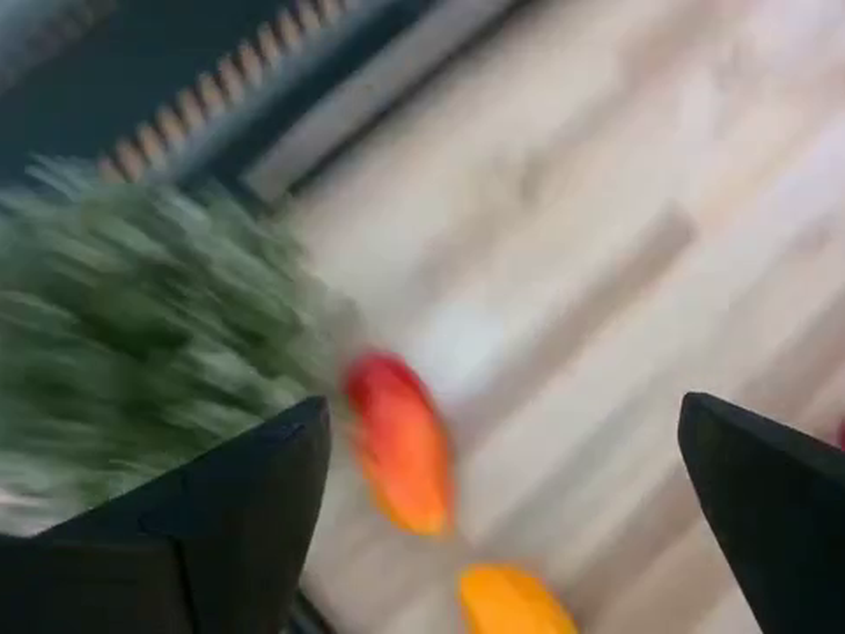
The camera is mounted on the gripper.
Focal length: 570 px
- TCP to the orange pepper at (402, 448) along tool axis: 20.2 cm
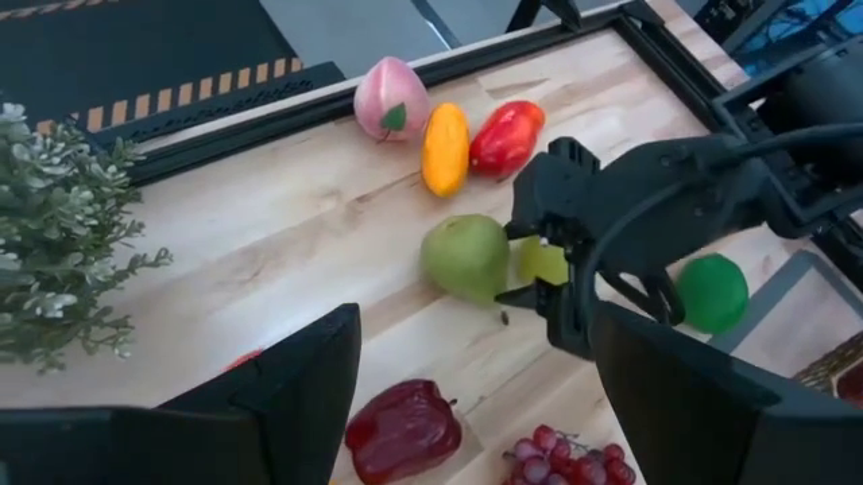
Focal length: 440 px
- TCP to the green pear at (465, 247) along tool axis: 25.5 cm
